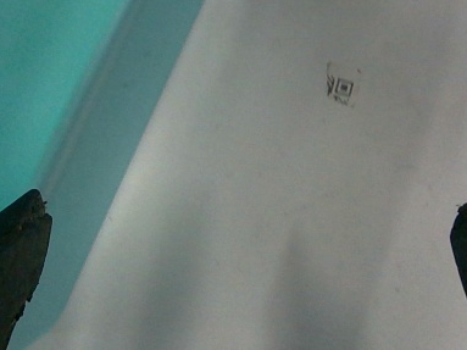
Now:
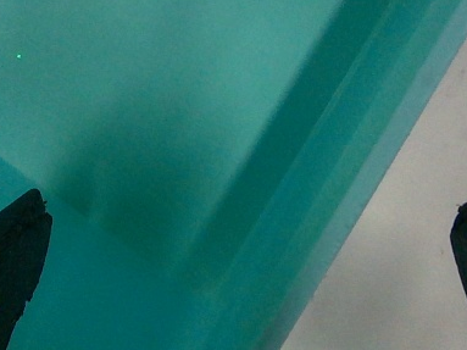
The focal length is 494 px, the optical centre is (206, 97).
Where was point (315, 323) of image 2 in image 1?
[126, 337]
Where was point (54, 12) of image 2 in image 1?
out of view
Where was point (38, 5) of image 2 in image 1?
out of view
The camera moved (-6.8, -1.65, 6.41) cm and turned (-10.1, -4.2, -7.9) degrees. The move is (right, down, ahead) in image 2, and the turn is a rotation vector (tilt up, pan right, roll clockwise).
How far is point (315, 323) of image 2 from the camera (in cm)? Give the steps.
In image 1: (126, 337)
Lens distortion: small
Corrected for the turn = (126, 337) rotated by (10.1, 4.2, 7.9) degrees = (143, 226)
Shift in x = 143 − 315 = -172 px
Pixels from centre = 143 − 206 = -63 px
Depth = (focal length × move right − pixels from centre × move ahead) / shift = (494 × (-6.8) − (-63) × 6.41) / (-172) = (-3359.2 − (-403.83)) / (-172) = -2955.37 / (-172) = 17.2 cm
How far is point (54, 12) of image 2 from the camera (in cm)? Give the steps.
In image 1: out of view, so can't triangulate
Depth by eye ≈ 20.0 cm
